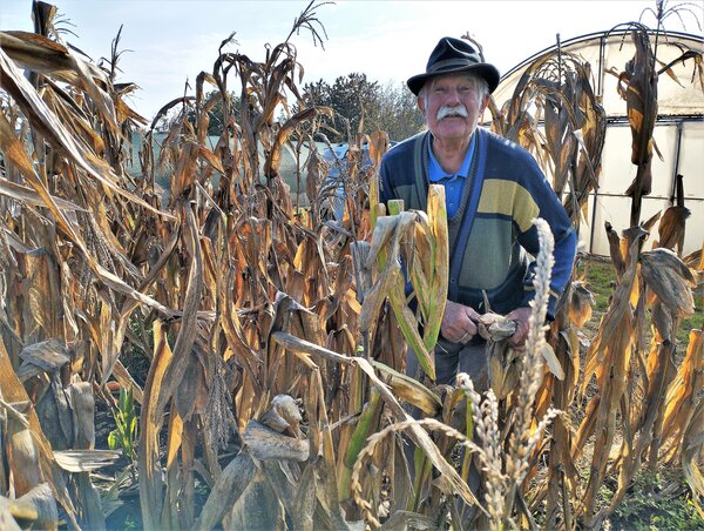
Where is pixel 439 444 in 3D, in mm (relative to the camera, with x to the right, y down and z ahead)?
(201, 411, 1465)

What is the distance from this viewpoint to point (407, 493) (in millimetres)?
1366

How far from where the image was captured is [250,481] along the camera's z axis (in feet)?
3.79

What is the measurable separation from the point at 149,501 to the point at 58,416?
262mm

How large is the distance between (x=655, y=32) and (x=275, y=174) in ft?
3.71

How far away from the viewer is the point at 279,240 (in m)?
2.21

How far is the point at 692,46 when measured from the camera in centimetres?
612

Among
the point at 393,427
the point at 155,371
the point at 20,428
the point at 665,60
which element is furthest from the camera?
the point at 665,60

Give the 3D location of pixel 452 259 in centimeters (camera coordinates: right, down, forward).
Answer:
(27, -2, 172)

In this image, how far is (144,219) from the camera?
2.34 meters

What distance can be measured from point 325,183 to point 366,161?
109 cm

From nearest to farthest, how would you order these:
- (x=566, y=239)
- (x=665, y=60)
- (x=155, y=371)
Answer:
1. (x=155, y=371)
2. (x=566, y=239)
3. (x=665, y=60)

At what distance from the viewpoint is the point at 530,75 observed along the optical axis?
1880mm

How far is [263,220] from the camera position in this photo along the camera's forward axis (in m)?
1.82

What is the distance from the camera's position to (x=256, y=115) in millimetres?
2102

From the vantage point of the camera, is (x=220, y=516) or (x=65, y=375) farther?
(x=65, y=375)

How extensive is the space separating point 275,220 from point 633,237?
1108 mm

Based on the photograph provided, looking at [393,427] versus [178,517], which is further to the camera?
[178,517]

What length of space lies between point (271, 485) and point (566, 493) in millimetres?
936

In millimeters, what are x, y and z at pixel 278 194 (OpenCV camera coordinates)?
(-274, -265, 2385)

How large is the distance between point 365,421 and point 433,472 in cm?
35

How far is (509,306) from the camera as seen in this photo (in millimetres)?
1853

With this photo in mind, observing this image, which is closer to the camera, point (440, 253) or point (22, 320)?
point (440, 253)
